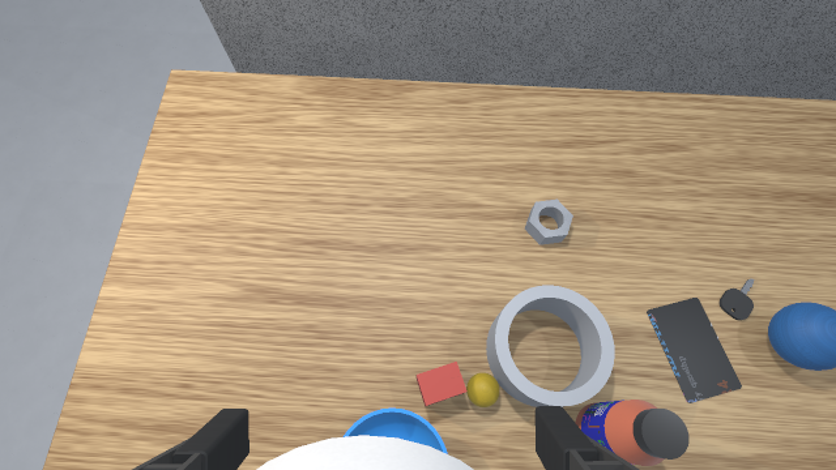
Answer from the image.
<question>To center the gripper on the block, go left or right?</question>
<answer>Right</answer>
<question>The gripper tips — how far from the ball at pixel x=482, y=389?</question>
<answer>Roughly 23.4 cm</answer>
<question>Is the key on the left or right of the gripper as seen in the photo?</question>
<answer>Right</answer>
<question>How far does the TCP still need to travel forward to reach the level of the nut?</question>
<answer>Roughly 30.0 cm</answer>
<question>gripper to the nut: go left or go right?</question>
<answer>Right</answer>
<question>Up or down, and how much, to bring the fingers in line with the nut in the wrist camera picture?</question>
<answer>8.7 cm up</answer>
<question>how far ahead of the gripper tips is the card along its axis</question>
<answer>Roughly 25.9 cm</answer>
